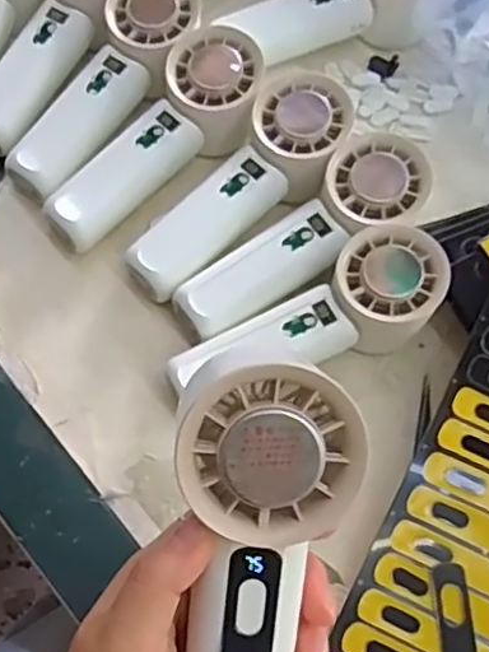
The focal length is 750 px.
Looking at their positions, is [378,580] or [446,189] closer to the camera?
[378,580]

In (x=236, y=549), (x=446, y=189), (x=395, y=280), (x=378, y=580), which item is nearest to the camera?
(x=236, y=549)

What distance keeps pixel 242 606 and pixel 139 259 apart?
9.52 inches

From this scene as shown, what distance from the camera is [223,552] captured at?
237 millimetres

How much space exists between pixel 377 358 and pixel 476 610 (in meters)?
0.149

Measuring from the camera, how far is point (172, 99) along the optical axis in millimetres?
472

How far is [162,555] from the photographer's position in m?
0.232

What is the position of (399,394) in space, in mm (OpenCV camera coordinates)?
(87, 41, 446)

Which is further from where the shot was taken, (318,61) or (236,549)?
(318,61)

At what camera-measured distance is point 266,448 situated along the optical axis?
0.223 meters

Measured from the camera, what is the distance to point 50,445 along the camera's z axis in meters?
0.406

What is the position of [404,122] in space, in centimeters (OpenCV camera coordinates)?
(10.3, -13.1, 54.4)

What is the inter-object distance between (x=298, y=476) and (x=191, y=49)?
1.101 feet

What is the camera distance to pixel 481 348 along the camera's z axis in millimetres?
425

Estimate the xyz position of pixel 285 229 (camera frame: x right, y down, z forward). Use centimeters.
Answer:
(2.2, -5.3, 45.0)

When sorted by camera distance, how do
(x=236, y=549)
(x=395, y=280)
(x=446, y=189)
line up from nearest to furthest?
(x=236, y=549) < (x=395, y=280) < (x=446, y=189)

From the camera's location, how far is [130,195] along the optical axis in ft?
1.527

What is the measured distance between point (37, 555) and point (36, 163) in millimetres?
231

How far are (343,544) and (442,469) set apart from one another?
6.4cm

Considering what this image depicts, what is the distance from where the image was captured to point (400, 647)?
0.374 metres

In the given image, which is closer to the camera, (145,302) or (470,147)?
(145,302)

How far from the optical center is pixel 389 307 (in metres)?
0.419

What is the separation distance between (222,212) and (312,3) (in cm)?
17.5
